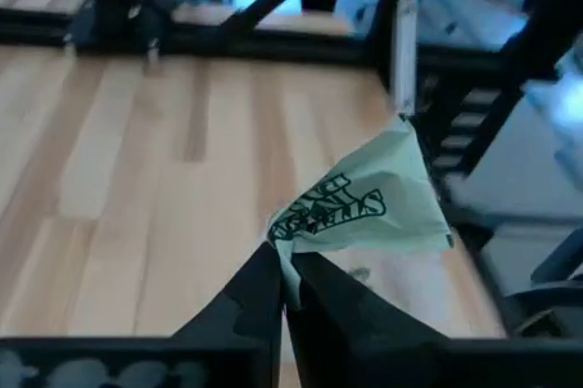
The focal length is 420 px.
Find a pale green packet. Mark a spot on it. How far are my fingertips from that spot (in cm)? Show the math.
Where the fingertips would meet: at (286, 259), depth: about 11.0 cm
Pale green packet: at (369, 207), depth: about 9.8 cm
Forward = object depth - fingertip depth = 9.8 - 11.0 = -1.2 cm
Right of the fingertips: about 1.8 cm
Down from the fingertips: about -1.4 cm
Total distance = sqrt(forward^2 + right^2 + down^2) = sqrt((-1.2)^2 + 1.8^2 + (-1.4)^2) = 2.6 cm
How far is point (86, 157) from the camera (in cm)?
44.1
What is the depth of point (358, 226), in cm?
9.9
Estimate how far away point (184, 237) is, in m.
0.373
